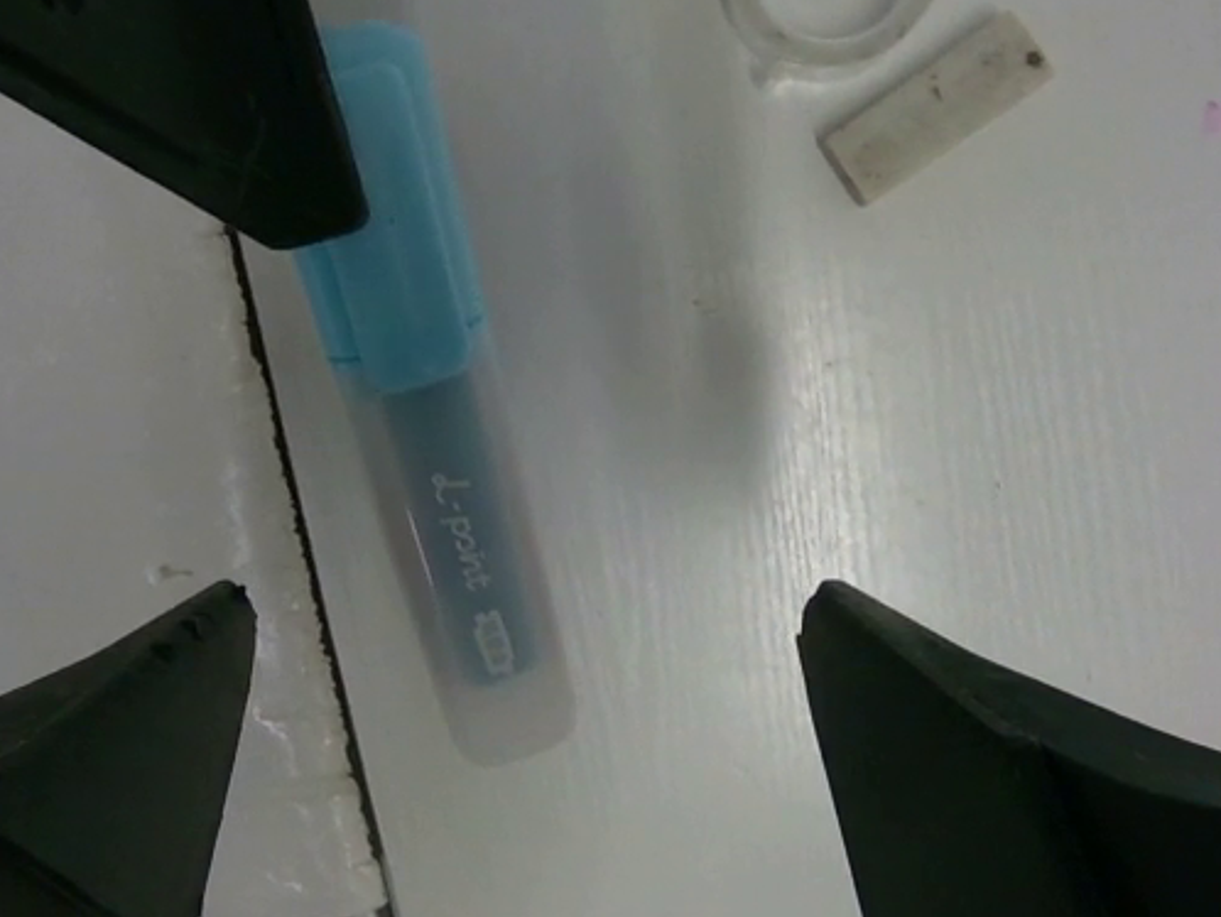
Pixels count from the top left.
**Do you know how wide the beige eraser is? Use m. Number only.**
0.02

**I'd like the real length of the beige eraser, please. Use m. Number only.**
0.06

